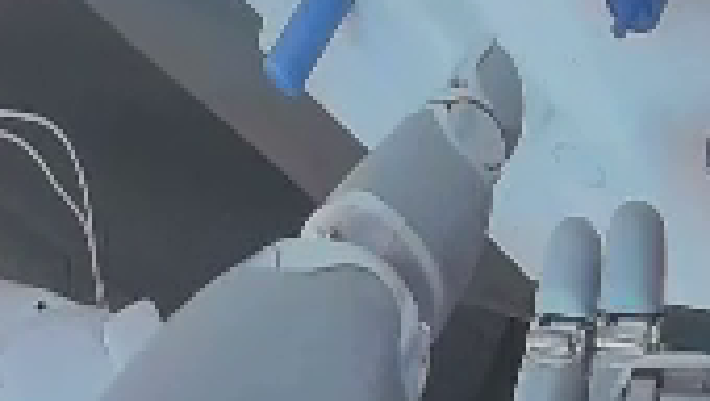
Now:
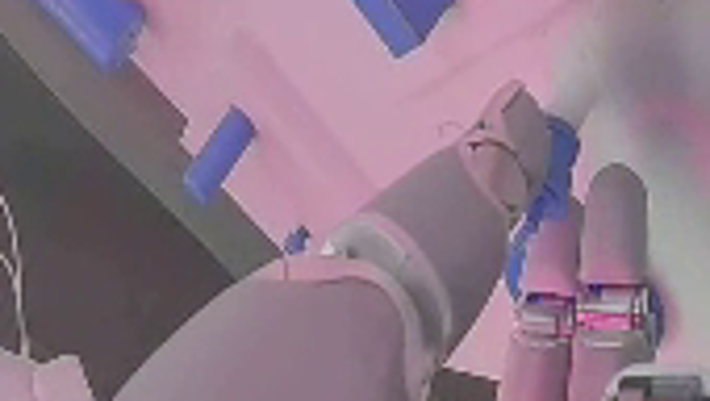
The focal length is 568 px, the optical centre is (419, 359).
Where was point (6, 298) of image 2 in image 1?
[80, 245]
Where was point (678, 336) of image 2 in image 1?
out of view
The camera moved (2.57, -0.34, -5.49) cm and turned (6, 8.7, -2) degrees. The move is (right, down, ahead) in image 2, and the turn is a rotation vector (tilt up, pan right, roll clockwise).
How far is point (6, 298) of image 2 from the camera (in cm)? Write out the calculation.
Match in image 1: (80, 245)
Lens distortion: too large to triangulate
Depth by eye ~ 102.3 cm
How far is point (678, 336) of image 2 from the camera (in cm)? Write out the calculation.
Match in image 1: out of view, so can't triangulate
Depth by eye ~ 17.7 cm
